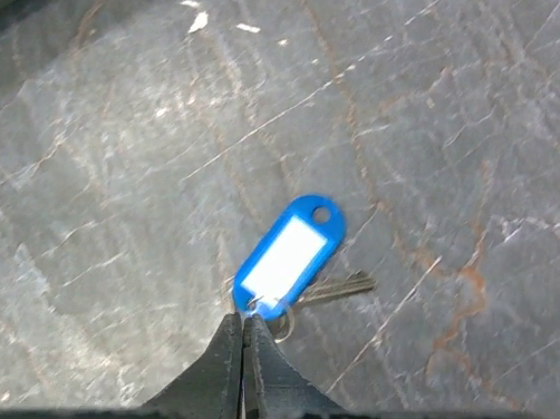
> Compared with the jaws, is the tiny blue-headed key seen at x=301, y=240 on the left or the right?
Right.
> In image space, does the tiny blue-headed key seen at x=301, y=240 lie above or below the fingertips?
Above.
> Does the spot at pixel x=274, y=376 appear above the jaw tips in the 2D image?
No.
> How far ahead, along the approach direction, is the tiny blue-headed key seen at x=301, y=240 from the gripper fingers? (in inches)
Approximately 1.2 in.
